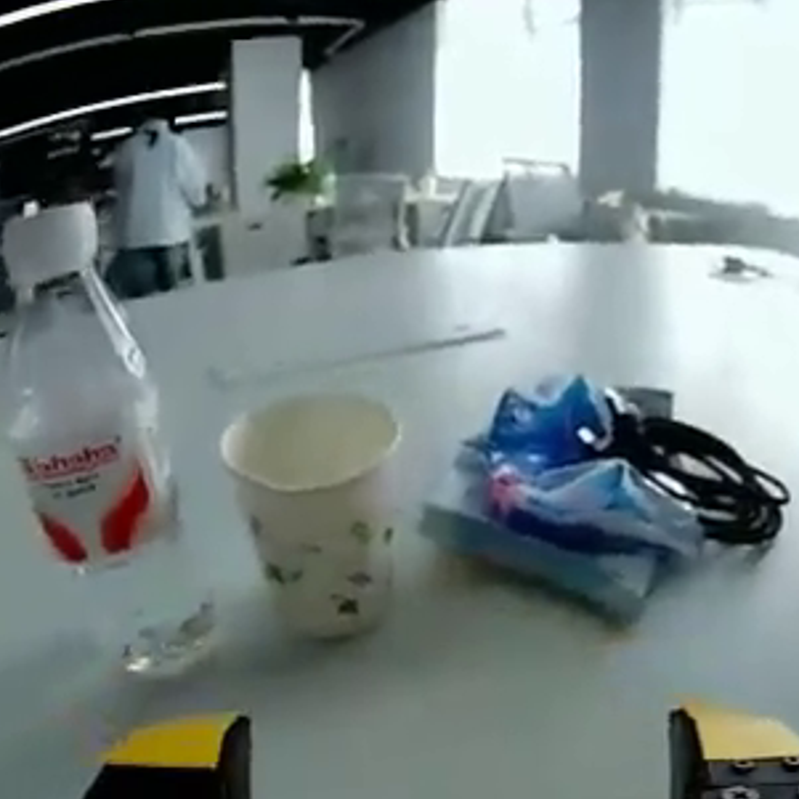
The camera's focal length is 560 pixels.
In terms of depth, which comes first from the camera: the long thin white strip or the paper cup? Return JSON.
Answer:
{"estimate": "paper cup"}
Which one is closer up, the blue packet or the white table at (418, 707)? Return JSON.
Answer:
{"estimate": "white table"}
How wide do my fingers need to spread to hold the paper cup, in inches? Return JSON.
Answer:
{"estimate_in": 2.0}
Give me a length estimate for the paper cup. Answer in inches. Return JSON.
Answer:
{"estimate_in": 3.9}
